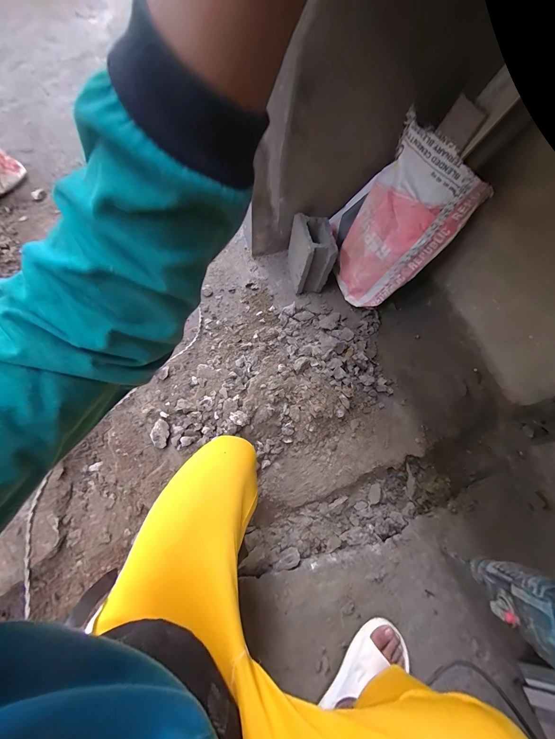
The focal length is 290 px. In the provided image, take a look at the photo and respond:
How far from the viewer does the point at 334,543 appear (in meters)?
0.73

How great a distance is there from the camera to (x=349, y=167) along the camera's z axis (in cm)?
81.5

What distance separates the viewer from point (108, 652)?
231 millimetres

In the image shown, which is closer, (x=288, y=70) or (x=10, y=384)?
(x=10, y=384)

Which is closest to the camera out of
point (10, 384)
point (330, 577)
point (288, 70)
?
point (10, 384)

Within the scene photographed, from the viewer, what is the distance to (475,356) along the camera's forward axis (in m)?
0.90

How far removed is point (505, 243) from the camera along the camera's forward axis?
2.575ft

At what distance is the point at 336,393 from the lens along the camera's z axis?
0.80 m

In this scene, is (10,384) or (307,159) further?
(307,159)

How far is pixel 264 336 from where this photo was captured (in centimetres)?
89.8

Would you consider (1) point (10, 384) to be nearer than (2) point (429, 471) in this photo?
Yes

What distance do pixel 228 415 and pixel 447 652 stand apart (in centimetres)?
69.9

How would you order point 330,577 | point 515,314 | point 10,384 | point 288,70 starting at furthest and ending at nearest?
1. point 515,314
2. point 330,577
3. point 288,70
4. point 10,384

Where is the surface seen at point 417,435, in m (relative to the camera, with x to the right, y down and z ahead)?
(0.391, 0.186, 0.808)

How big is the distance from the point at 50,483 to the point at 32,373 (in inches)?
28.93

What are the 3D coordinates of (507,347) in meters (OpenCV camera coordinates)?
(0.634, -0.061, 0.797)

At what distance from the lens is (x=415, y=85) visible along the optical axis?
66.4 cm

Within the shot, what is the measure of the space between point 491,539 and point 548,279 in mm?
653

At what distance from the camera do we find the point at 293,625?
2.054ft

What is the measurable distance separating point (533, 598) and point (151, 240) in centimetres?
57.1

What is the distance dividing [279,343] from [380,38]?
689mm

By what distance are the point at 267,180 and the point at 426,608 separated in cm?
112.8

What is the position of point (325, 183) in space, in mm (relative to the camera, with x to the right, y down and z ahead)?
(138, -540, 840)
